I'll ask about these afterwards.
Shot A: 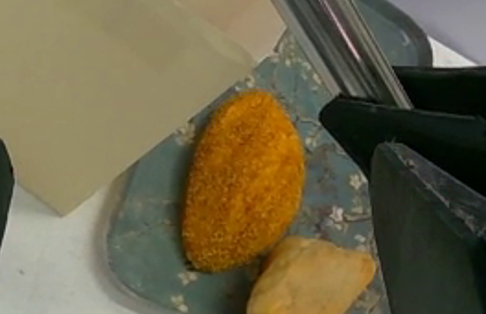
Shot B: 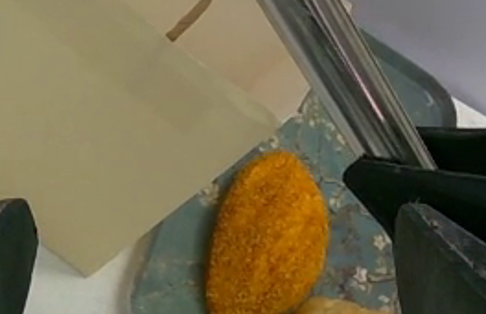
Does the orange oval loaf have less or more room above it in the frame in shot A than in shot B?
Less

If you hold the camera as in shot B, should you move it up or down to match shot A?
Down

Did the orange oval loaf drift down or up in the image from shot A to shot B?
Down

